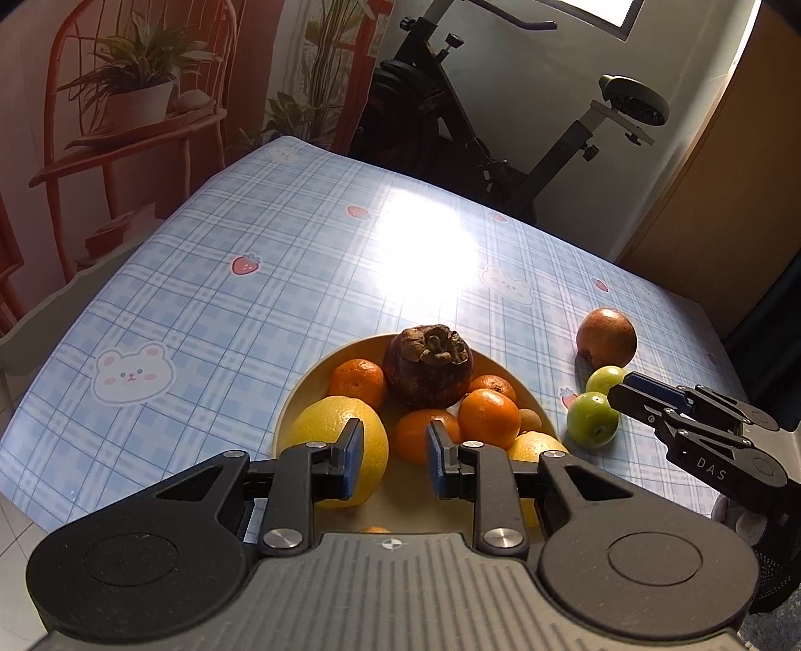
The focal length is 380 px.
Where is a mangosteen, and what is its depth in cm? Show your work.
Pixel: (426, 364)
Edge pixels: (382, 368), (473, 365)
Size in the image = √((473 − 382)² + (368 − 365)²) = 91 px
Physical size ≈ 5.8 cm
Depth = focal length × physical size / size in the image = 380 × 5.8 / 91 = 24.2 cm
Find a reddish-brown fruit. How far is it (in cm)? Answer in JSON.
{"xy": [605, 337], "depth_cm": 31.8}
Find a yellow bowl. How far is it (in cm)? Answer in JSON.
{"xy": [404, 505], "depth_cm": 21.2}
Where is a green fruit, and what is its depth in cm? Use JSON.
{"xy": [593, 421], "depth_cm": 25.8}
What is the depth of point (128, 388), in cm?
20.8
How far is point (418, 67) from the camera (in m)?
0.93
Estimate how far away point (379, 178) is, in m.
0.49
